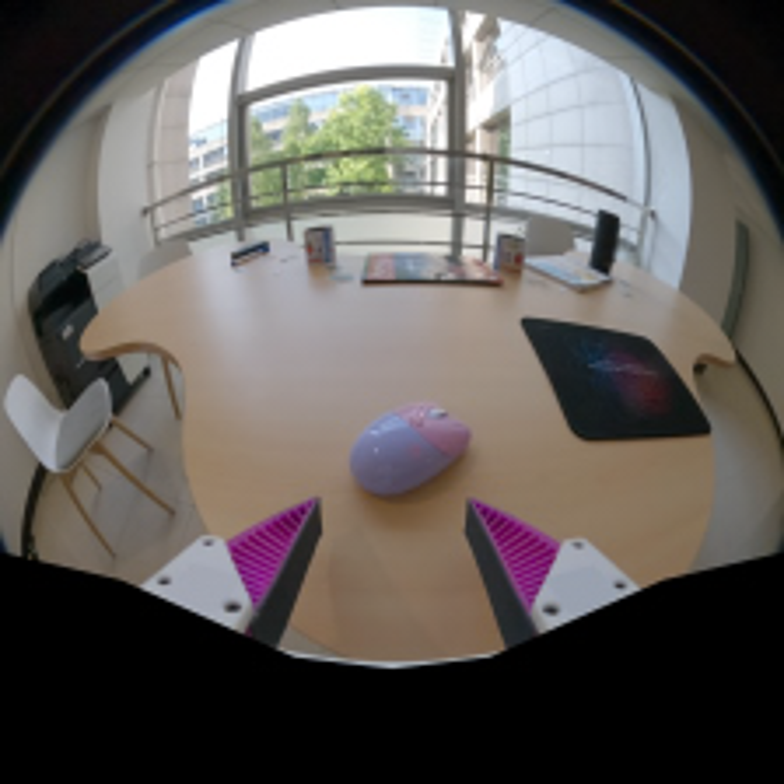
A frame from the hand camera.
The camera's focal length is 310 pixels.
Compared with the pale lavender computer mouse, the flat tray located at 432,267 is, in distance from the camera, farther.
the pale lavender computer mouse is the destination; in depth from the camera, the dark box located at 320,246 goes closer
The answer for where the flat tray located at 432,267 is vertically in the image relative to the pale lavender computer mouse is up.
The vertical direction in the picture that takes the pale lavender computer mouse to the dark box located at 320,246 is up.
